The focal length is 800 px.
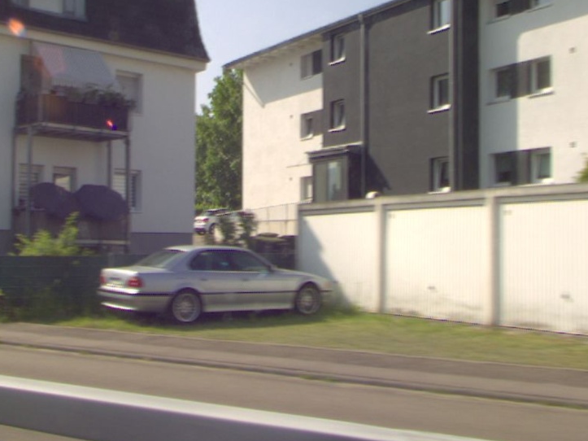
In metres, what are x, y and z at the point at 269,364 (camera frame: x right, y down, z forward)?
(-0.36, 1.91, 11.01)

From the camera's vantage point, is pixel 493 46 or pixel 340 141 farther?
pixel 340 141

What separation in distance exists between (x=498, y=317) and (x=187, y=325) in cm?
562

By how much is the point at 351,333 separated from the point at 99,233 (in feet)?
39.9

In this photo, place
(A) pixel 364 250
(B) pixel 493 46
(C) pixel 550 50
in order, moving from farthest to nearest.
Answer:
(B) pixel 493 46
(C) pixel 550 50
(A) pixel 364 250

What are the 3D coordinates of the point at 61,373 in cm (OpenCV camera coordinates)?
(-301, 189, 1005)

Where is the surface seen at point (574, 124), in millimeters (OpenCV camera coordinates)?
(8588, -2871, 25933)

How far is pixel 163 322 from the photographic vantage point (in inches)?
594

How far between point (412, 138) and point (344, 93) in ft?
14.8

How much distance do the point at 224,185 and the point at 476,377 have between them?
5391cm

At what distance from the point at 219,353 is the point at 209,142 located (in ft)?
173

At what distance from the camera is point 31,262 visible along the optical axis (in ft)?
51.4

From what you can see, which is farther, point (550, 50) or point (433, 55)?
point (433, 55)

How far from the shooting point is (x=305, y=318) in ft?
52.8

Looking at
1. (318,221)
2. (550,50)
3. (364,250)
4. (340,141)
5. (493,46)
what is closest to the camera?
(364,250)

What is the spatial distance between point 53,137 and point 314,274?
11.7m

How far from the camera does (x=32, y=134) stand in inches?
901

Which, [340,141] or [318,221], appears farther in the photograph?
[340,141]

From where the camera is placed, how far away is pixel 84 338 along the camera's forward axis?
514 inches

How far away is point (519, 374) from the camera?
34.8ft

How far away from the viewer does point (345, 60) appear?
33.5 meters

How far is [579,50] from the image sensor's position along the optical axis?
25.8 m

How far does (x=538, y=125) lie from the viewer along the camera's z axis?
27.0 metres
